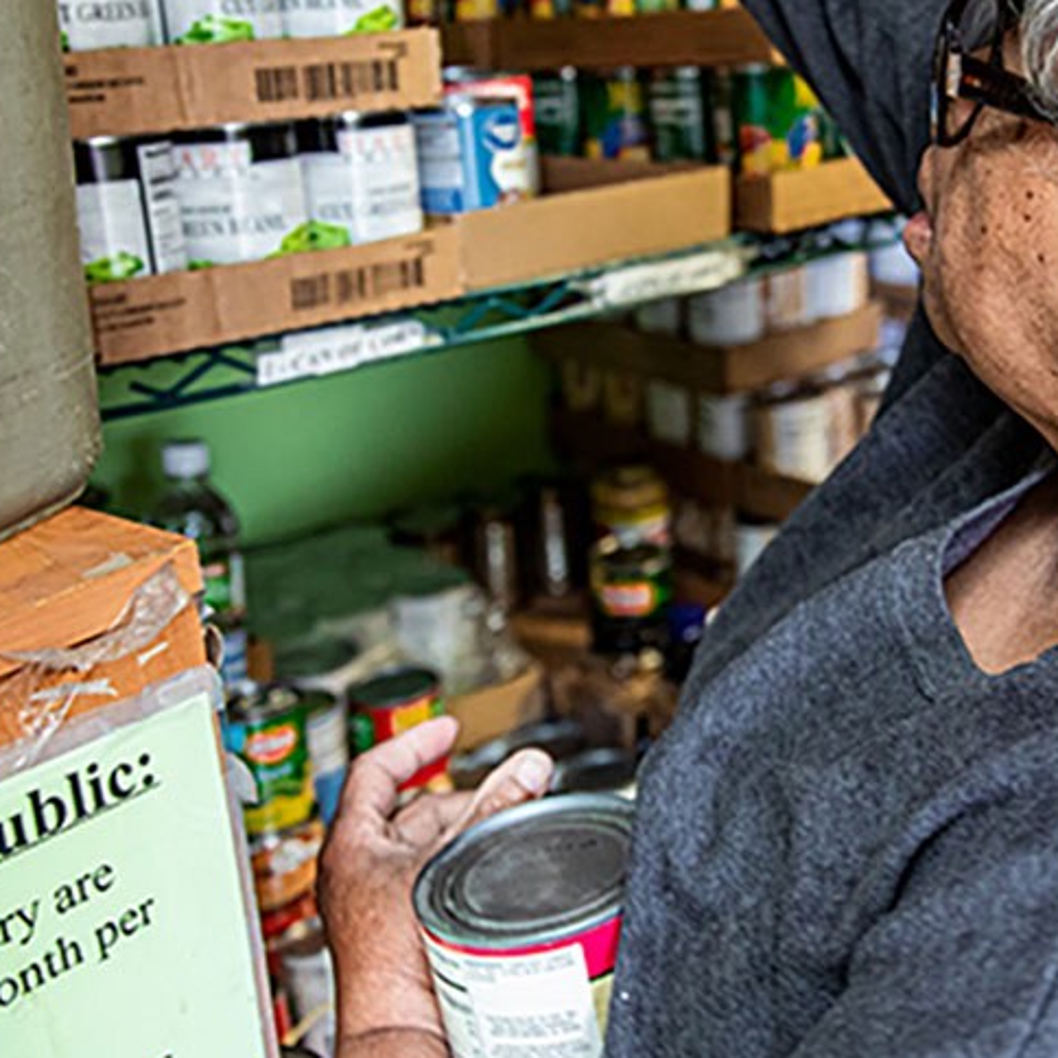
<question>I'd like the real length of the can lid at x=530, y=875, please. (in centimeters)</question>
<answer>My estimate is 9 cm.</answer>
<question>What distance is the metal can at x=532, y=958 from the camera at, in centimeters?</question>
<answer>I'd say 89 cm.</answer>
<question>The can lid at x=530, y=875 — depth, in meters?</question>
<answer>0.95 m.</answer>
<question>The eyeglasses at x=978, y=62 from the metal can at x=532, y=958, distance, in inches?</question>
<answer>My estimate is 14 in.</answer>
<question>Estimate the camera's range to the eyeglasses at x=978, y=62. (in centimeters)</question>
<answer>About 88 cm from the camera.</answer>
